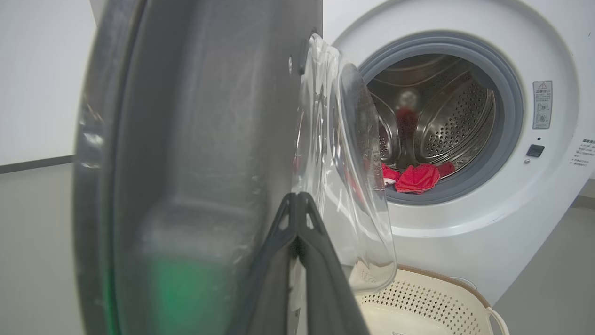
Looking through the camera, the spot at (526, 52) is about 318 millimetres away.
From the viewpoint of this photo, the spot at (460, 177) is 457 millimetres away.
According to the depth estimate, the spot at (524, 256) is 444 millimetres from the camera.
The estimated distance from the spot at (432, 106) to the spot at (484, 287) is 478 millimetres.
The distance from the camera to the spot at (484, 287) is 508 millimetres.
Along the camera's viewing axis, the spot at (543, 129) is 357 millimetres out.
